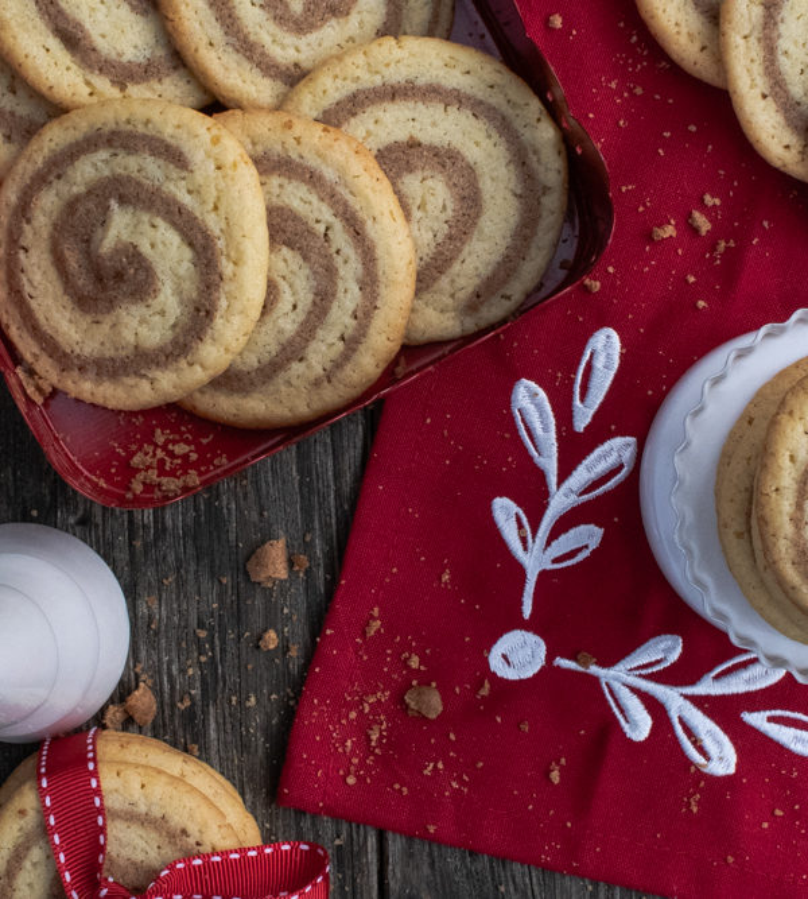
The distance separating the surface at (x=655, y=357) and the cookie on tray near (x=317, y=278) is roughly 7.7 centimetres.
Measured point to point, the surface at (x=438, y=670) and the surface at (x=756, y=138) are 13.3 centimetres apart.
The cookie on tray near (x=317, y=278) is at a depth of 31.1 centimetres.
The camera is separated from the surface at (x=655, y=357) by 33.4 centimetres.
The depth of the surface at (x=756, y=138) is 32.4 centimetres.
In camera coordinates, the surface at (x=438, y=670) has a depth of 33.8 centimetres.
